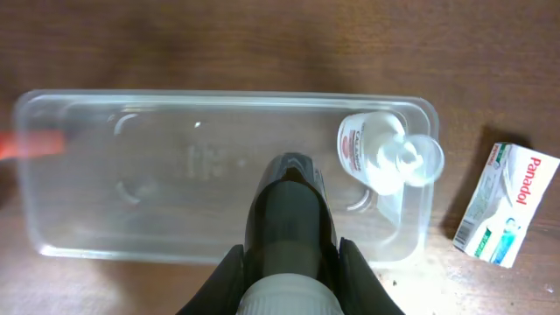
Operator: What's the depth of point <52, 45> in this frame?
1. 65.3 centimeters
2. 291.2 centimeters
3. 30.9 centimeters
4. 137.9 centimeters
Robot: 3
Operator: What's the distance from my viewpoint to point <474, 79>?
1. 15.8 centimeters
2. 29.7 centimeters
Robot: 2
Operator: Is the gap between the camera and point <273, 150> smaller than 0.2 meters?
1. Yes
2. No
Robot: 2
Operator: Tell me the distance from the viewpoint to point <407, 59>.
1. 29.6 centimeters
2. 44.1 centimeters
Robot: 1
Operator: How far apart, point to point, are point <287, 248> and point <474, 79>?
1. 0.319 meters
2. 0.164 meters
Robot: 1
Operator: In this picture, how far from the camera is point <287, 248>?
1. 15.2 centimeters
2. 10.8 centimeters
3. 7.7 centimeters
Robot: 3
